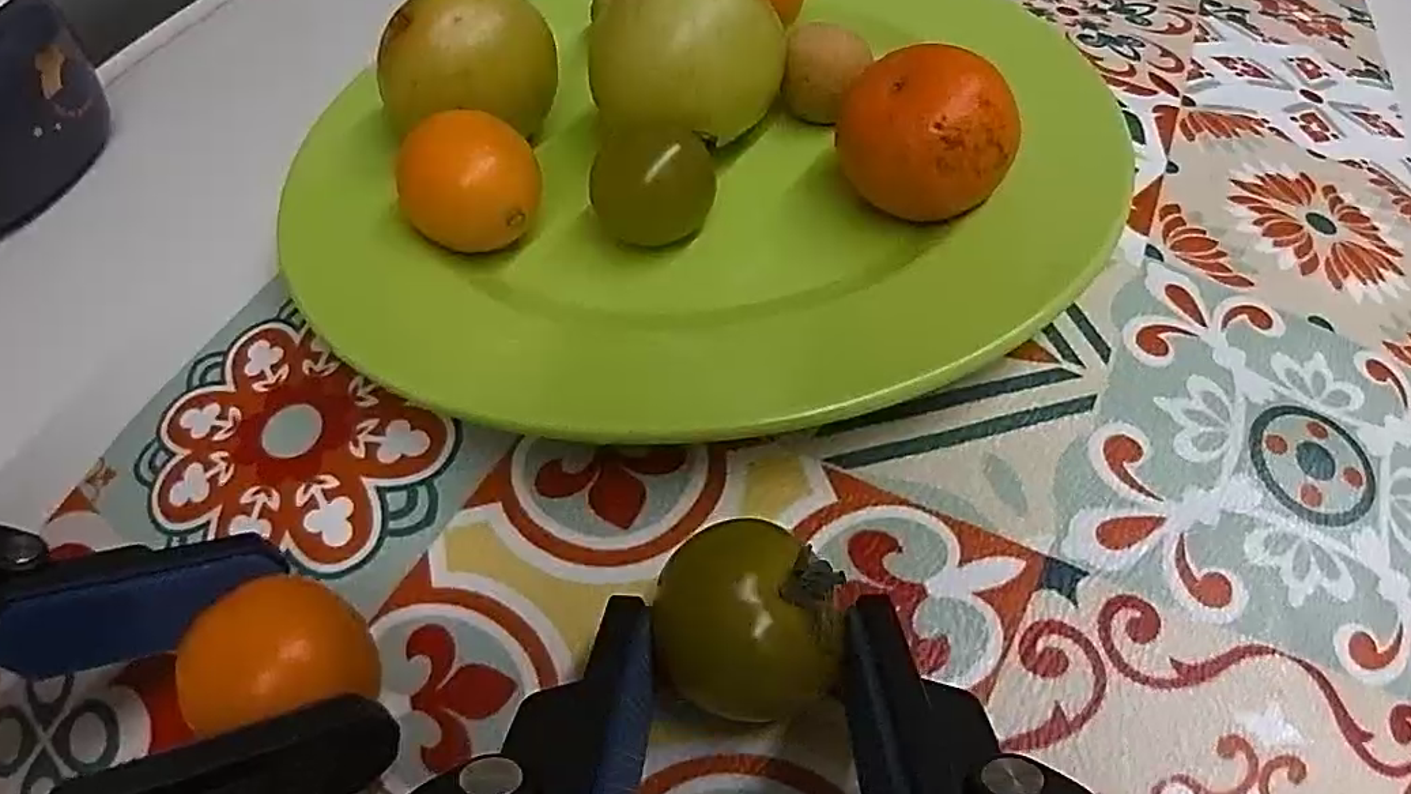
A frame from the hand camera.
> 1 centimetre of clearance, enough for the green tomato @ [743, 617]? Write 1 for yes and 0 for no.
0
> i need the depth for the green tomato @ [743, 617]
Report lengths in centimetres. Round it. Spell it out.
Eleven centimetres
